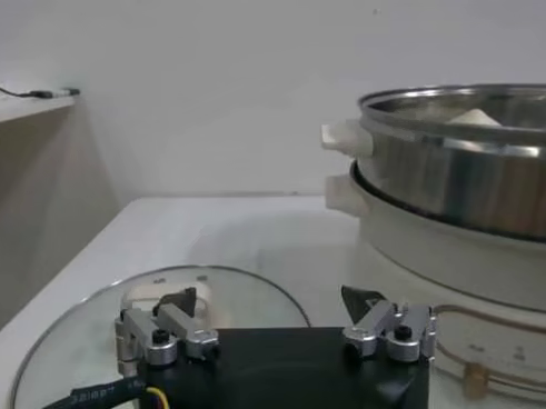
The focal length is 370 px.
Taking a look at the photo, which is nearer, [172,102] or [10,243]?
[172,102]

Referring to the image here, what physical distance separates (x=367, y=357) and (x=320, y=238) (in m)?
0.41

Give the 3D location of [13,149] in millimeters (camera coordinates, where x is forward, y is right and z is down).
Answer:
(705, -525, -111)

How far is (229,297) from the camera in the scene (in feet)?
1.40

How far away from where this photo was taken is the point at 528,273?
26.0 cm

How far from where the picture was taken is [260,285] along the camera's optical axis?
1.466 ft

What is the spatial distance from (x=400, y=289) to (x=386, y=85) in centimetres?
43.7

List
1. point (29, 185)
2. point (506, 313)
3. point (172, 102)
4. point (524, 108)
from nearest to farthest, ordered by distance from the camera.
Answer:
point (506, 313) → point (524, 108) → point (172, 102) → point (29, 185)

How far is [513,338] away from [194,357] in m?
0.25

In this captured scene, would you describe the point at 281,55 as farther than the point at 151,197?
No

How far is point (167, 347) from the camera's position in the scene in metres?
0.15

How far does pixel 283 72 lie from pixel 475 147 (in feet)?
1.52

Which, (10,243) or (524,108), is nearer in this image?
(524,108)

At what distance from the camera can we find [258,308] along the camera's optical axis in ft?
1.34

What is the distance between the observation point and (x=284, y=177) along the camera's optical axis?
722mm

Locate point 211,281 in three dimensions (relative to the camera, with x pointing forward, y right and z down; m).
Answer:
(0.455, -0.077, 0.097)

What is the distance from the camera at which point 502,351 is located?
28.6cm

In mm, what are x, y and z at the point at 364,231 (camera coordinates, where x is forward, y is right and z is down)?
(376, 92, 28)

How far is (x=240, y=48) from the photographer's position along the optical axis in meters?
0.64

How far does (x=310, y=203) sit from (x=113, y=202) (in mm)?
407

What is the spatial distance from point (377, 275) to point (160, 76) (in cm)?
52.2

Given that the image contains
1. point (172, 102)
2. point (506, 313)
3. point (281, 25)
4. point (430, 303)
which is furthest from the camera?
point (172, 102)

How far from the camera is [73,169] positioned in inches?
28.37
